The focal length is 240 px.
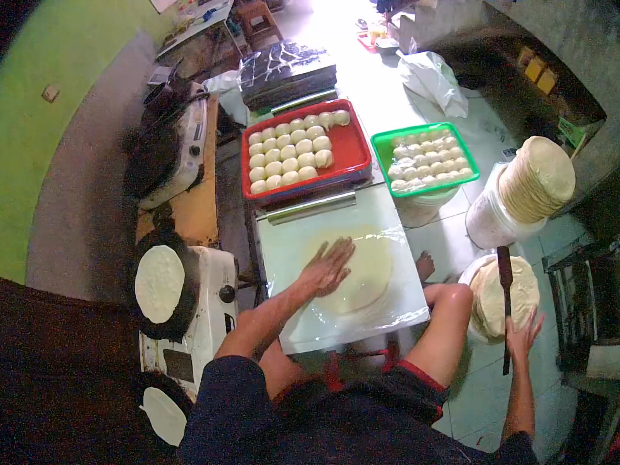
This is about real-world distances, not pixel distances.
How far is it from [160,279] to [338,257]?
1.702 ft

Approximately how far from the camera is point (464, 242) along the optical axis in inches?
38.53

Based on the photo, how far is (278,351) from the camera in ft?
1.848

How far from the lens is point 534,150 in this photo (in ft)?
1.459

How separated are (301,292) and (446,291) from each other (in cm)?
39.1

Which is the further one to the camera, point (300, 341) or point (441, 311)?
point (300, 341)

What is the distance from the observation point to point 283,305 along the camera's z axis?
1.478 feet

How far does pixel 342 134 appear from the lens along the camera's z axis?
0.658 metres

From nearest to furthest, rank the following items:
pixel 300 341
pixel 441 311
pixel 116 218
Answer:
pixel 441 311, pixel 300 341, pixel 116 218

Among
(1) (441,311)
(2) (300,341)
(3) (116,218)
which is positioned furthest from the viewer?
(3) (116,218)

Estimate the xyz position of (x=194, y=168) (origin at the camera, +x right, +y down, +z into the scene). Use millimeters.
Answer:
(-452, -245, 825)

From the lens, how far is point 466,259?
0.961 metres

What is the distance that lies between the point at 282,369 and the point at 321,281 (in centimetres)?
24.9

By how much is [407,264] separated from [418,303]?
105 millimetres

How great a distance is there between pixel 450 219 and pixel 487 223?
0.251 metres

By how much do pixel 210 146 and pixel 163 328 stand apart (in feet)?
2.399

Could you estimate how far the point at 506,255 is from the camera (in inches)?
20.59

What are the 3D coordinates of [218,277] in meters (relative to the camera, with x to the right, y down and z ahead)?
(-0.255, 0.125, 0.620)

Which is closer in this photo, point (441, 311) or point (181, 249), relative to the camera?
point (441, 311)

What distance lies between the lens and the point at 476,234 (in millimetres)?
919

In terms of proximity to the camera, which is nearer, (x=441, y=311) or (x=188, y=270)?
(x=441, y=311)

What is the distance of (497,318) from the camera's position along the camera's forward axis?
0.479m

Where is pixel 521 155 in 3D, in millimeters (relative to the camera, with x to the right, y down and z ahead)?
(651, -245, 492)
